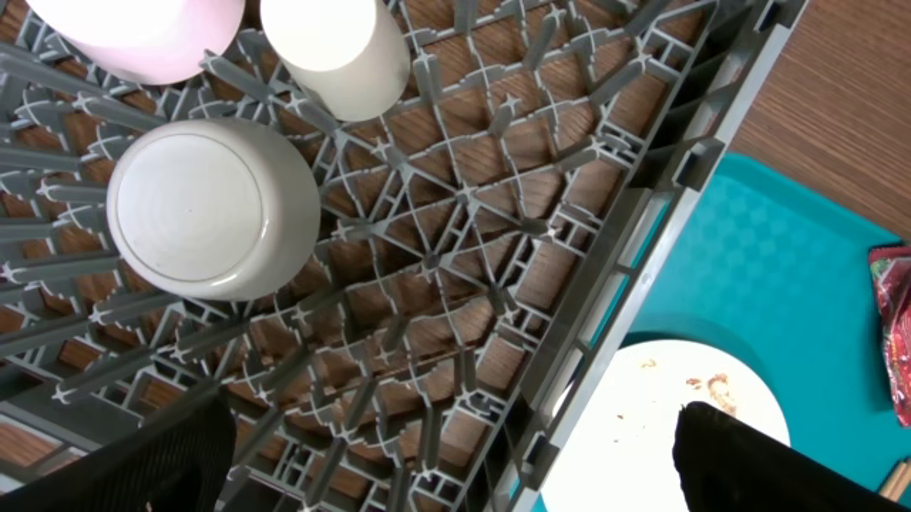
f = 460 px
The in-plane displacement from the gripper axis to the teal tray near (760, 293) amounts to 233 mm to the right and 108 mm down.
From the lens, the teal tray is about 352 mm away.
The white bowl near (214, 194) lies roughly 214 mm from the fingertips.
